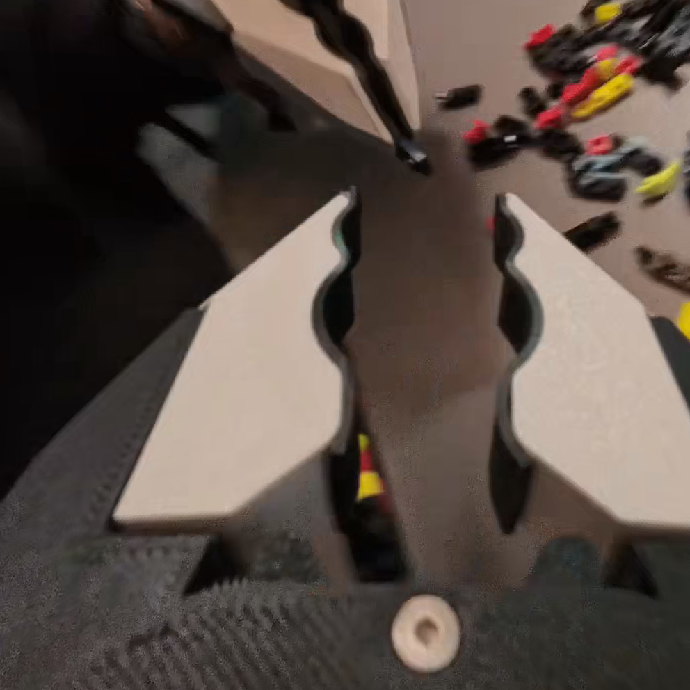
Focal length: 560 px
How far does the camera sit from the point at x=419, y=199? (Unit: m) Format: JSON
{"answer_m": 0.245}
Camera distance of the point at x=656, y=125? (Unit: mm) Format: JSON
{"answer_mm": 180}
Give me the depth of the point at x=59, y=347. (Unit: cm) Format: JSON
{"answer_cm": 25.4}
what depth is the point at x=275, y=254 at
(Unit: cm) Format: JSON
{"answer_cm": 10.9}
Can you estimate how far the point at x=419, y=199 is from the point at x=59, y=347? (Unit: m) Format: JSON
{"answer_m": 0.162}
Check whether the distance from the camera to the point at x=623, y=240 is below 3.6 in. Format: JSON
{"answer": false}
